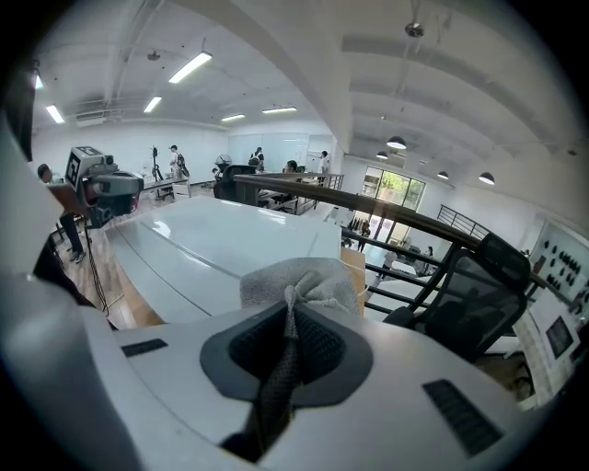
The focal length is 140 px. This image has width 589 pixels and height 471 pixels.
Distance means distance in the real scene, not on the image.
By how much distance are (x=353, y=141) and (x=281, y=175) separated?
6.184 meters

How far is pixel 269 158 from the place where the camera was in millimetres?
5311

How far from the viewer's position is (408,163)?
14.484ft

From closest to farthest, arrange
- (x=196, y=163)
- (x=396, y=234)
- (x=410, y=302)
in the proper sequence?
(x=410, y=302)
(x=196, y=163)
(x=396, y=234)

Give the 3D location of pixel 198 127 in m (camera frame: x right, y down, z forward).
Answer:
(-3.805, -4.290, 4.100)

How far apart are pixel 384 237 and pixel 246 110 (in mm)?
9328

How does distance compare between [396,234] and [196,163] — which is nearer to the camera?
[196,163]

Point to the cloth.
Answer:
(299,282)

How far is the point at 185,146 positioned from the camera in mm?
4074

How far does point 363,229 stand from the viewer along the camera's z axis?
7.425 m

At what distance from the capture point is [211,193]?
443.6 cm

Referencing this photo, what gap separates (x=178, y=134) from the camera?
3619 mm

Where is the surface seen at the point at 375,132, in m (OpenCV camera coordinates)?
(3.319, -4.255, 4.534)

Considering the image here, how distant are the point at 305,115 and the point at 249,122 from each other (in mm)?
2370

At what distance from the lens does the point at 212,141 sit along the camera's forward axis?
4893mm

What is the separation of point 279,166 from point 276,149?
2.225ft

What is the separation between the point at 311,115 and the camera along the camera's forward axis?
403.0 centimetres

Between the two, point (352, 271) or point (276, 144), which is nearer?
point (352, 271)
